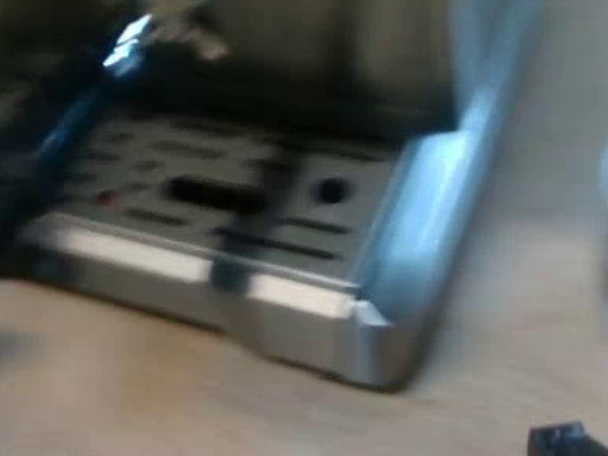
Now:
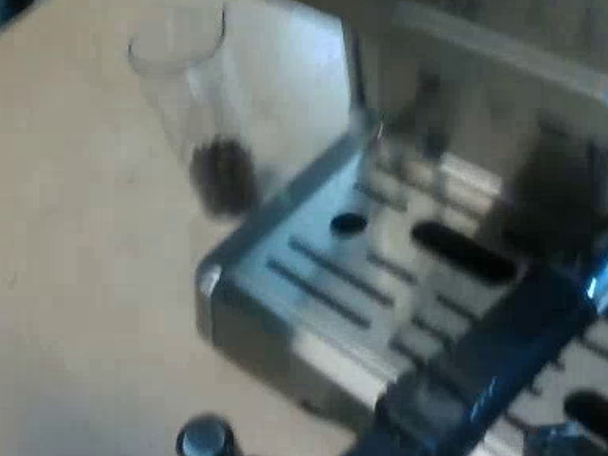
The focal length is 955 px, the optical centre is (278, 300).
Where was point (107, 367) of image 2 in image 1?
out of view
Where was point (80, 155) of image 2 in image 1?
out of view
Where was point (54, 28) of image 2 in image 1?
out of view
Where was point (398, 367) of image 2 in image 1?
hidden
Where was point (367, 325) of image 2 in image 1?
hidden
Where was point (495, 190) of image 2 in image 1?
hidden
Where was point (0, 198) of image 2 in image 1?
out of view
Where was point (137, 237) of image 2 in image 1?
out of view
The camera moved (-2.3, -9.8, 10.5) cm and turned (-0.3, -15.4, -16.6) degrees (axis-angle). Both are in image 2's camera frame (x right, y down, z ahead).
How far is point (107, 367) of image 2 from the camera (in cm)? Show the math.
Same point in image 1: out of view, so can't triangulate
Depth by eye ≈ 51.9 cm
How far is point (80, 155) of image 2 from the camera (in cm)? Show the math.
Same point in image 1: out of view, so can't triangulate
Depth by eye ≈ 63.5 cm
